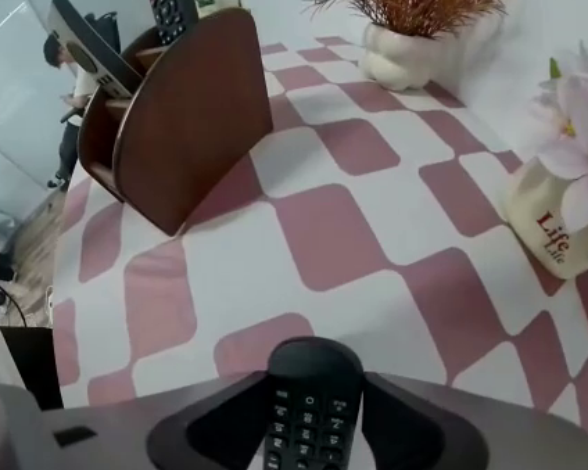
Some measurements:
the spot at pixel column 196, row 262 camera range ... 158 mm
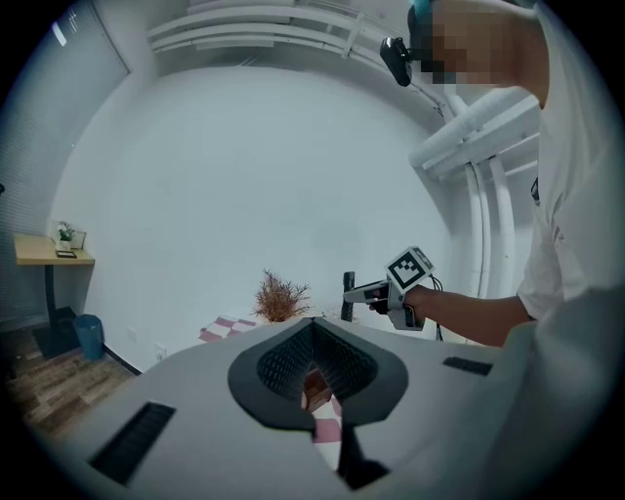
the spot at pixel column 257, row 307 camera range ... 610 mm
